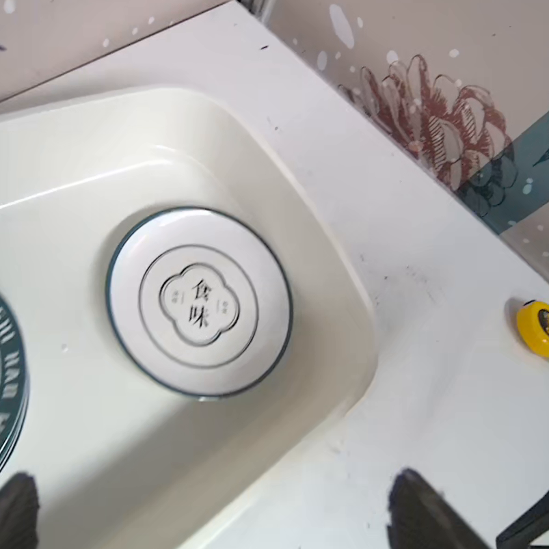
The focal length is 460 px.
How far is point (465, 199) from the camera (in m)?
0.69
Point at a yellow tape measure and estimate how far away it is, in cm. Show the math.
Location: (540, 321)
Endpoints: (543, 302), (543, 356)
Apparent size = 356 − 302 = 54 px
Actual size ≈ 5.8 cm
Distance = focal length × actual size ÷ apparent size = 460 × 5.8 ÷ 54 = 49.4 cm
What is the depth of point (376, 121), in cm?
72.9
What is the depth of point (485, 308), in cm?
54.6
